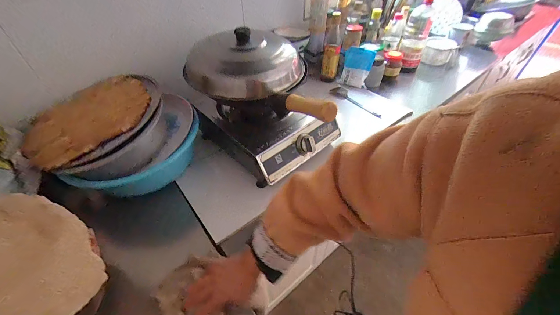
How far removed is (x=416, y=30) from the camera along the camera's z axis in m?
1.082

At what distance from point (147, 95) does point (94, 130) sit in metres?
0.138

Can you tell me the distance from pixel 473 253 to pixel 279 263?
0.280 meters

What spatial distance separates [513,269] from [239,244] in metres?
0.481

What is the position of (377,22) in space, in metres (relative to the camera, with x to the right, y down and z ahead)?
(0.427, -0.592, 1.064)

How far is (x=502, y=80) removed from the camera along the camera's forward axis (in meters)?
1.490

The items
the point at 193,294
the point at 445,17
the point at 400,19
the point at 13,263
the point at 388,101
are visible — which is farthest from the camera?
the point at 445,17

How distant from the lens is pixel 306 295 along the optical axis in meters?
1.144

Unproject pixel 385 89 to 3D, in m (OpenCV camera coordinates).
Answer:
(0.463, -0.299, 1.061)

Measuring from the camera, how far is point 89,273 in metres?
0.357

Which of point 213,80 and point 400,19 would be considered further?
point 400,19

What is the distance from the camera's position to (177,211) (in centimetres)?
71.5

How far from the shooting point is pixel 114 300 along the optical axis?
0.605 m

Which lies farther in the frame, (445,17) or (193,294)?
(445,17)

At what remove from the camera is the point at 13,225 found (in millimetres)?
339

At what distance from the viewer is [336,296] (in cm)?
115.0

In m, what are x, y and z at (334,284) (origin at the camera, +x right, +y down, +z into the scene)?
(0.266, 0.618, 1.179)

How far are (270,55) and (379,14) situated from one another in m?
0.710

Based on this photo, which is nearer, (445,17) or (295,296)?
(295,296)

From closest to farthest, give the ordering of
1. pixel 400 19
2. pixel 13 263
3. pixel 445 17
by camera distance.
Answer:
1. pixel 13 263
2. pixel 400 19
3. pixel 445 17

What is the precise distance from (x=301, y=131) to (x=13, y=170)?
62.7cm

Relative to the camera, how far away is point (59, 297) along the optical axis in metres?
0.311

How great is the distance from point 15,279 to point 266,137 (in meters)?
0.487
